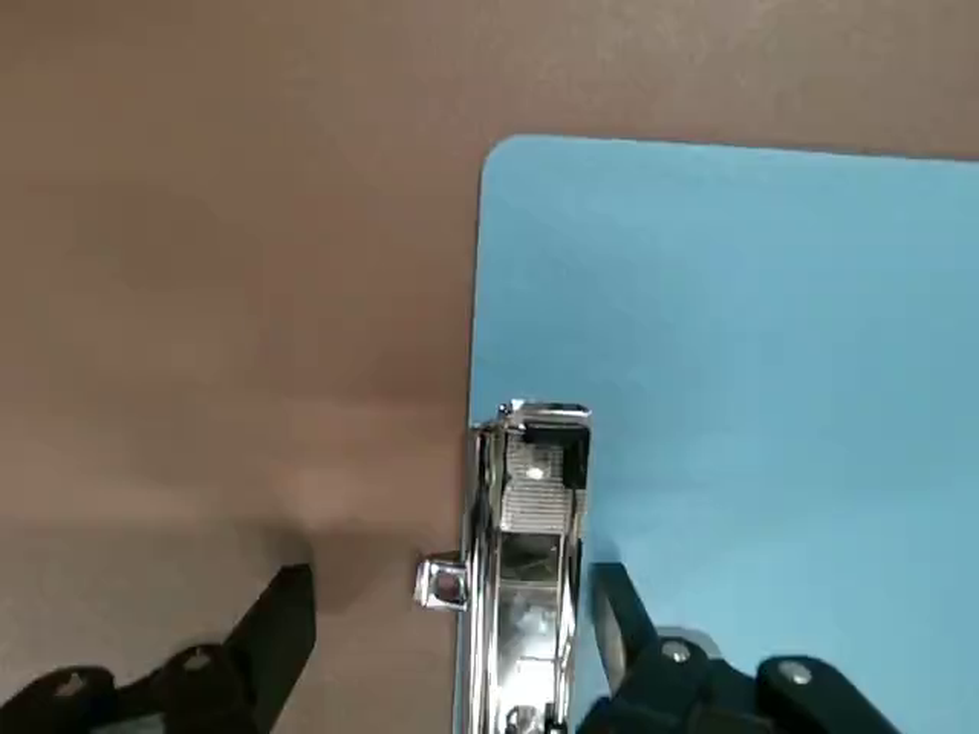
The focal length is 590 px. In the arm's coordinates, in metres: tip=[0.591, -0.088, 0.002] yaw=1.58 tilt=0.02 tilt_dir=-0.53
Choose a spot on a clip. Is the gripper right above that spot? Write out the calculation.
Clip: pixel (528, 575)
Spot straight below the gripper: (459, 576)
Gap right in the picture ≈ 0.018 m
Gap up in the picture ≈ 0.005 m
Picture right, in the arm's axes = (cos(yaw), sin(yaw)) = (cos(1.58), sin(1.58)) = (-0.009, 1.000)
Picture up, in the arm's axes = (-sin(yaw), cos(yaw)) = (-1.000, -0.009)
Move = gap right × picture right + gap up × picture up = 0.018 × (-0.009, 1.000) + 0.005 × (-1.000, -0.009) = (-0.005, 0.018) m
New position = tip + move = (0.591, -0.088) + (-0.005, 0.018) = (0.586, -0.070) m
Distance to move = √((-0.005)² + 0.018²) = 0.019 m
Lined up (within 0.02 m)? 0.019 < 0.02, so yes
